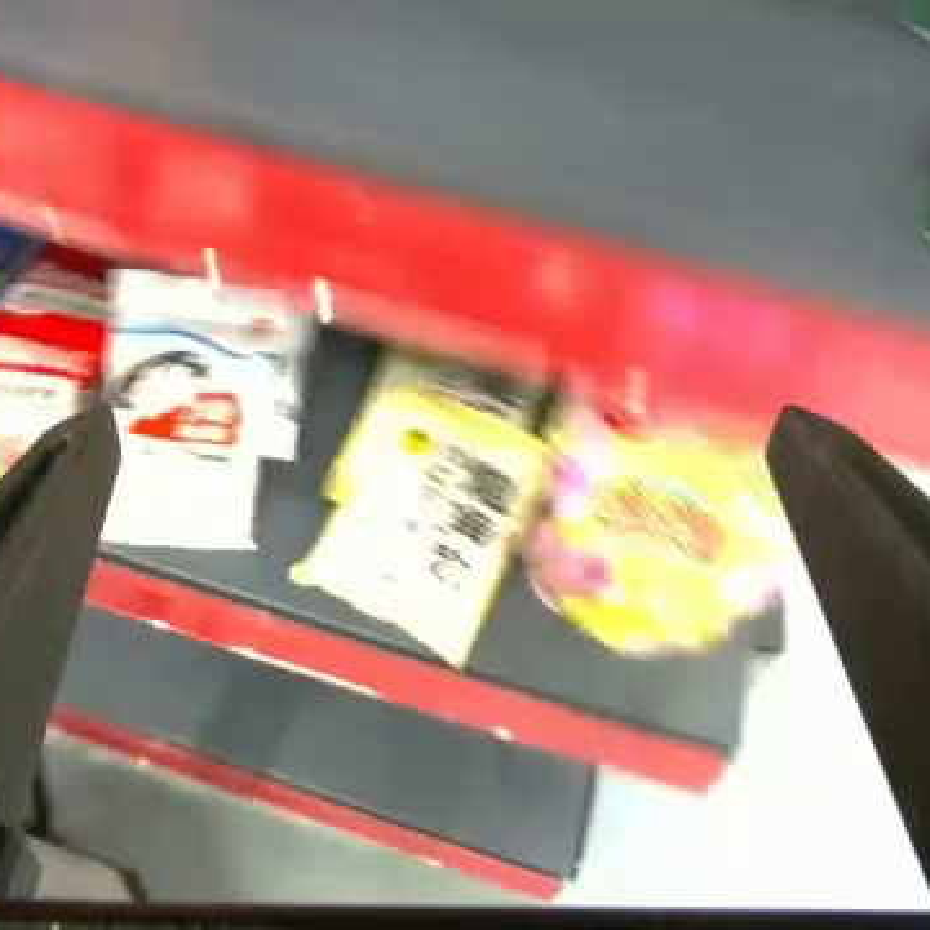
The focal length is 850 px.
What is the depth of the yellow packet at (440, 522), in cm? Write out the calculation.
Real span ≈ 12.4 cm
Endpoints: (358, 479), (506, 557)
Span in pixels = √((506 - 358)² + (557 - 479)²) = 167 px
Distance = focal length × real span / span in pixels = 850 × 12.4 / 167 = 63.1 cm
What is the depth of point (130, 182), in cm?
25.8
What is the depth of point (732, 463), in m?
0.495
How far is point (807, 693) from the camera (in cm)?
109.9
